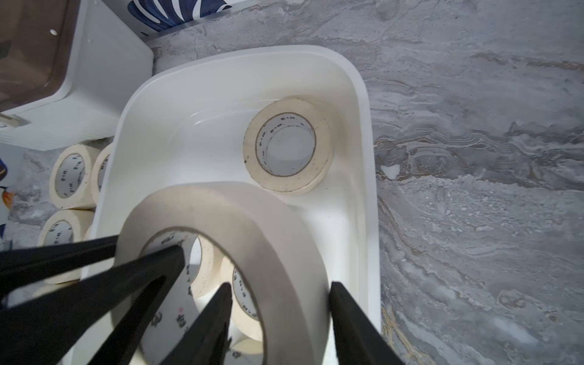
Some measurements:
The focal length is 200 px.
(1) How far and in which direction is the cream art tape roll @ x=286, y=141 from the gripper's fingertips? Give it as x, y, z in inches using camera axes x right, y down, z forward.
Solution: 0.2, -4.0, 8.3
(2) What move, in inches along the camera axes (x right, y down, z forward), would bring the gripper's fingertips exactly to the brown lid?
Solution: -12.2, -9.6, 6.6
